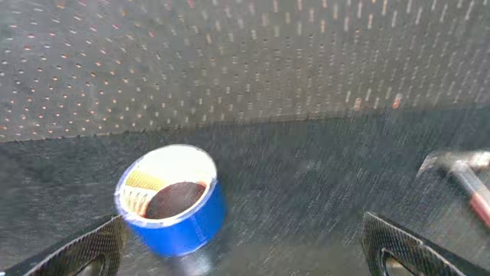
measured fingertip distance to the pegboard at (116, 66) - 31.7 cm.
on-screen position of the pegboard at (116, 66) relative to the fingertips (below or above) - Above.
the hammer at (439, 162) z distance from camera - 31.6 cm.
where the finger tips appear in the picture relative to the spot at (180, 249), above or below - Above.
